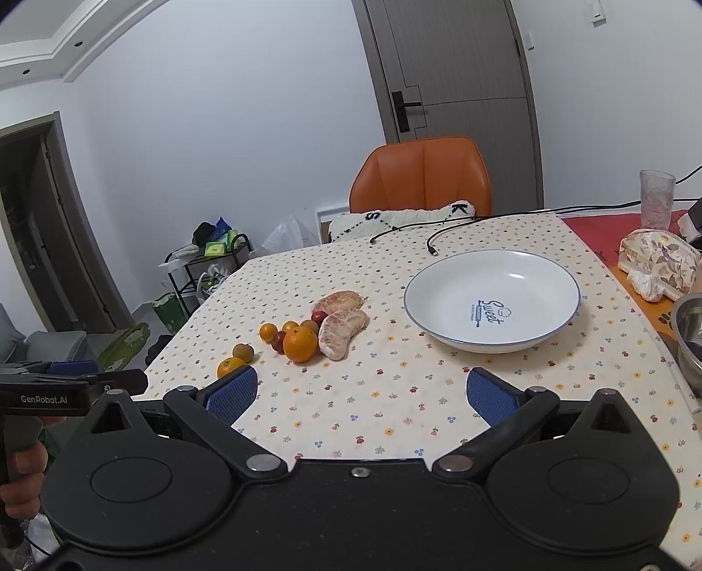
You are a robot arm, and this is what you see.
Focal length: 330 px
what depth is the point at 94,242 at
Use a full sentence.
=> The estimated depth of the point at 94,242 from the camera is 7 ft.
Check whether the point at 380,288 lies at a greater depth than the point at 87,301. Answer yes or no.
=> No.
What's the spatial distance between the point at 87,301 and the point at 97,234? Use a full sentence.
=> Between the point at 87,301 and the point at 97,234, the distance is 2 ft.
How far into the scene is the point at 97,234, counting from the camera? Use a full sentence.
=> From the viewpoint of this photo, the point at 97,234 is 7 ft away.
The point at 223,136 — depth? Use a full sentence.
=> The estimated depth of the point at 223,136 from the camera is 6 ft.
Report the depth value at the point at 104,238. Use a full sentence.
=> The range from the camera to the point at 104,238 is 7 ft.
